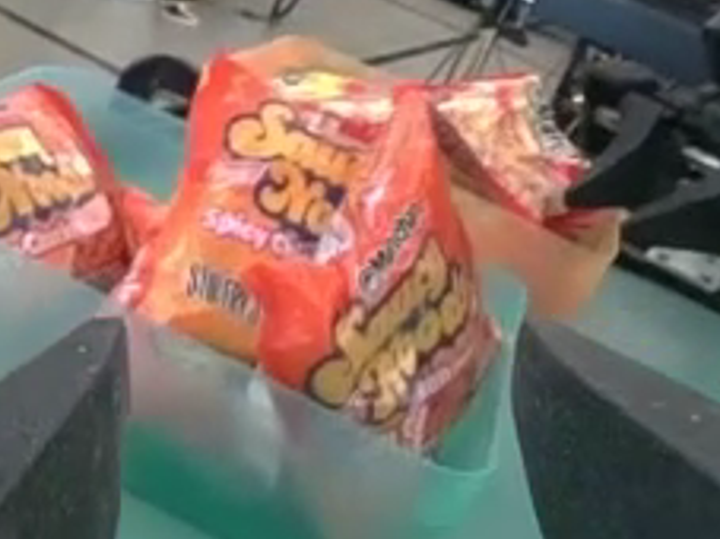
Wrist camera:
The spot at [620, 179] is more remote from the camera than the spot at [334, 407] by 23.4 centimetres.
When the spot at [134, 109] and the spot at [401, 461] are compared by camera distance, the farther is the spot at [134, 109].
Measured from the camera, the spot at [172, 448] is 34.0 centimetres away.
Measured from the camera, the spot at [540, 413] is 10.1 centimetres away.
The z-distance from the camera to the spot at [334, 264] is 32.7 centimetres.
